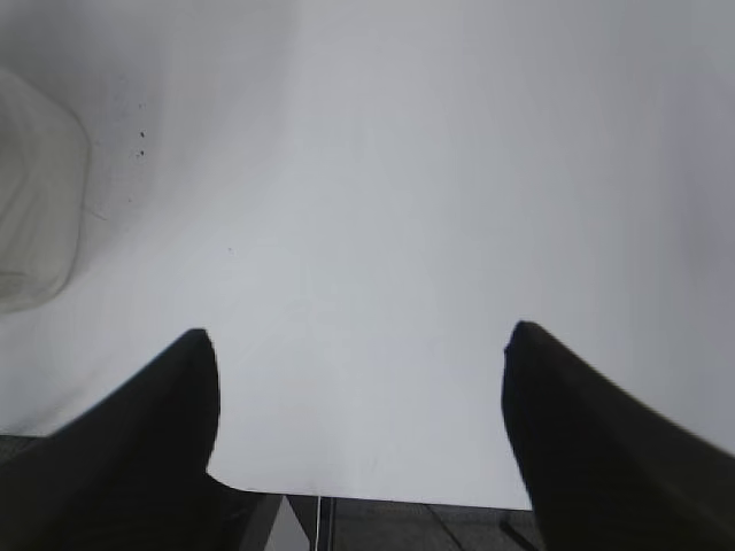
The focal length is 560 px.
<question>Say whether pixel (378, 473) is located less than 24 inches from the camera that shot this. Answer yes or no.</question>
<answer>Yes</answer>
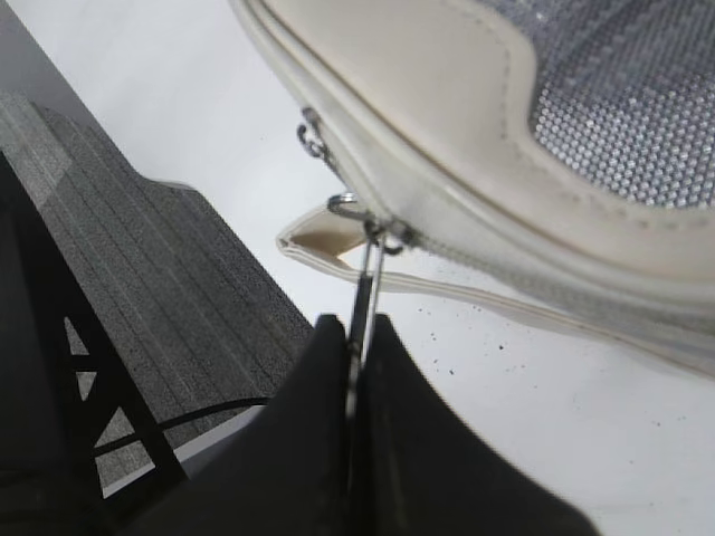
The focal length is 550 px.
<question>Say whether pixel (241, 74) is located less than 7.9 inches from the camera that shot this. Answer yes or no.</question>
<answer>No</answer>
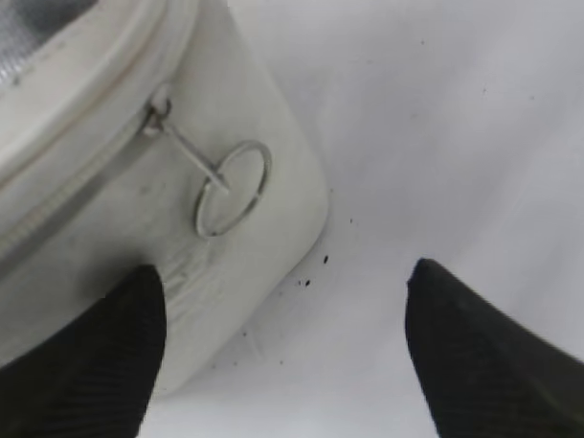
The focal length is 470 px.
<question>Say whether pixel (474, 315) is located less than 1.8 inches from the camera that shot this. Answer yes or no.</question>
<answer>No</answer>
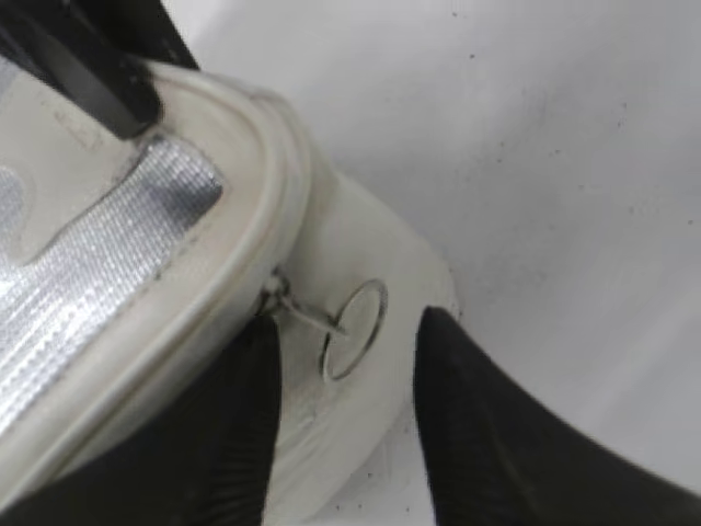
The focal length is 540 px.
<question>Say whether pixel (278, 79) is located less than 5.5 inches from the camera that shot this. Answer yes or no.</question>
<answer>No</answer>
